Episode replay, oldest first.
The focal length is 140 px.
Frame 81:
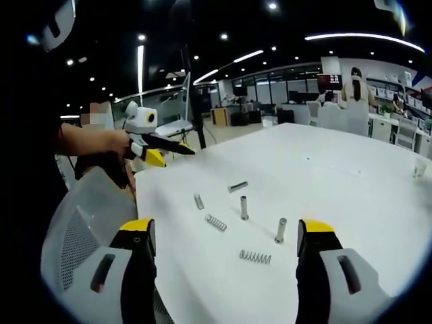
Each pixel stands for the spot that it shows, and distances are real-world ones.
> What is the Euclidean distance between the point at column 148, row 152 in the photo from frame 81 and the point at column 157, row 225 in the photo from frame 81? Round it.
~0.2 m.
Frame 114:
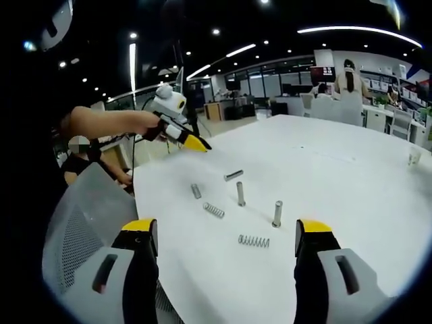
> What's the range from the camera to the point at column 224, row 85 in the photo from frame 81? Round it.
~5.2 m.
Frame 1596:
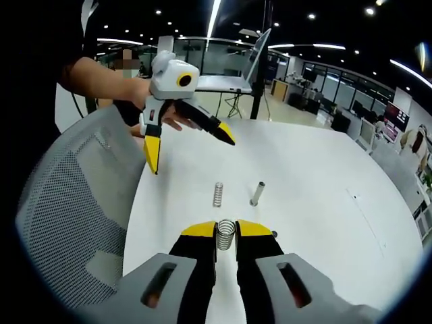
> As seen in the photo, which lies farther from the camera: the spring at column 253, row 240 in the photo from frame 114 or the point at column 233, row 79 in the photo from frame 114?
The point at column 233, row 79 in the photo from frame 114.
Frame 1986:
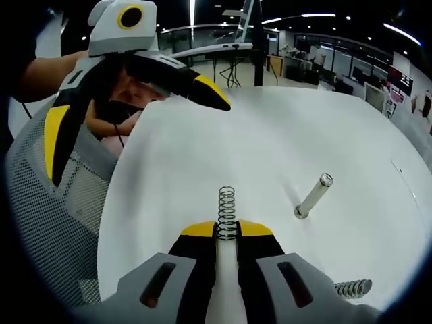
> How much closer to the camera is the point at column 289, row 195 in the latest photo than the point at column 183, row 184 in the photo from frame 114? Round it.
0.3 m.
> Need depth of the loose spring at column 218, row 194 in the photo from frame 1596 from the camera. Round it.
~0.3 m.
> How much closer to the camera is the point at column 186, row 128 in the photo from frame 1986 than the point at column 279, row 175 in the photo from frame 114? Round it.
0.1 m.
